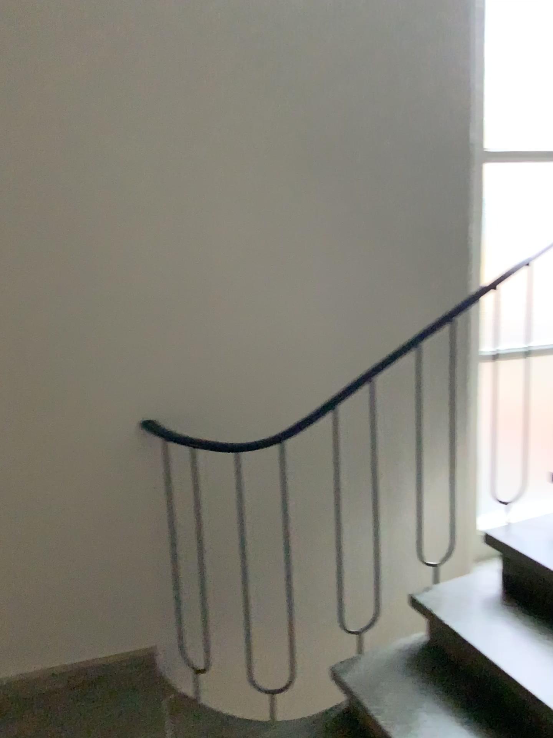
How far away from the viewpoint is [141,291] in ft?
6.65

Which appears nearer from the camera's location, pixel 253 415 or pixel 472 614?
pixel 472 614

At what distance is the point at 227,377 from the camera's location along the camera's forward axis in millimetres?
2160

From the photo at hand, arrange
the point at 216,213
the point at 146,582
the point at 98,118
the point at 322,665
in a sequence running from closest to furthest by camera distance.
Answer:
the point at 98,118
the point at 216,213
the point at 146,582
the point at 322,665

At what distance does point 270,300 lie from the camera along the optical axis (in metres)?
2.15

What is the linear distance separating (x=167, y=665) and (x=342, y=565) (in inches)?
29.7

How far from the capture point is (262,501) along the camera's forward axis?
2279mm

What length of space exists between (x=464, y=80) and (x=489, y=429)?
125 cm

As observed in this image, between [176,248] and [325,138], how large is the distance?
64 centimetres

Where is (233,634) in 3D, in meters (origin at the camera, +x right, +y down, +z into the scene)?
(-0.16, 1.04, 2.34)

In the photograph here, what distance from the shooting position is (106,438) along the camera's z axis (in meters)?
2.08

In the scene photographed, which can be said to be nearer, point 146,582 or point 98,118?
point 98,118

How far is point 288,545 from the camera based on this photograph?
233cm

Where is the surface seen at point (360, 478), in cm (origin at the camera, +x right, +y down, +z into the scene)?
(33, 45, 237)

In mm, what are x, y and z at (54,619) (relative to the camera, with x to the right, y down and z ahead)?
(-766, 898, 2131)

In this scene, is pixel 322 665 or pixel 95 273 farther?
pixel 322 665

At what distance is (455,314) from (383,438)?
549mm

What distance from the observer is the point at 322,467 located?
2.32 meters

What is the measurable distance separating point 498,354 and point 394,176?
73 centimetres

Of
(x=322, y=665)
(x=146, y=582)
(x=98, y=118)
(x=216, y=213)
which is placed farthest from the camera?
(x=322, y=665)

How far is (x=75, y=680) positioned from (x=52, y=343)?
118cm

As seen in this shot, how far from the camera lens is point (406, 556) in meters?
2.50

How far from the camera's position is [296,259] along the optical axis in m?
2.16
